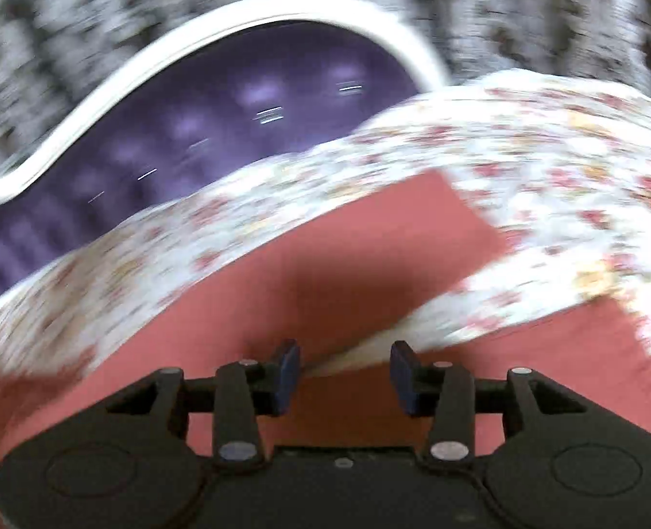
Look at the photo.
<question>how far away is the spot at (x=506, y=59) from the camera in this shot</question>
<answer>~42 centimetres</answer>
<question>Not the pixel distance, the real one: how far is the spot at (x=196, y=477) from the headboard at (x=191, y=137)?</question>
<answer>~41 centimetres</answer>
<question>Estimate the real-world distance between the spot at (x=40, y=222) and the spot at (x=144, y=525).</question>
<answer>~54 centimetres</answer>
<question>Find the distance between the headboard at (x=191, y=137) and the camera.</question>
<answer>~39 centimetres</answer>
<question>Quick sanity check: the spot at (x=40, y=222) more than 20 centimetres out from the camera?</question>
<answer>Yes</answer>
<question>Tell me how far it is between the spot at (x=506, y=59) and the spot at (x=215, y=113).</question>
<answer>~41 centimetres</answer>
